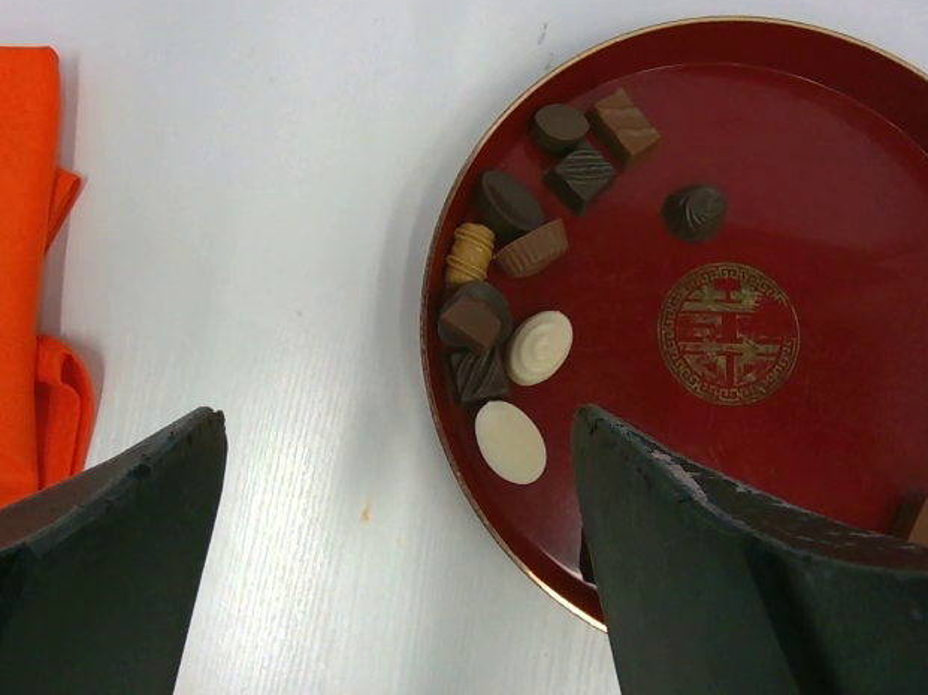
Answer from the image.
Distance (the chocolate at <582, 178>, the red plate at <845, 399>) (centimeters): 16.7
width of the chocolate at <582, 178> (centimeters): 2.8
depth of the chocolate at <582, 178> (centimeters): 30.9
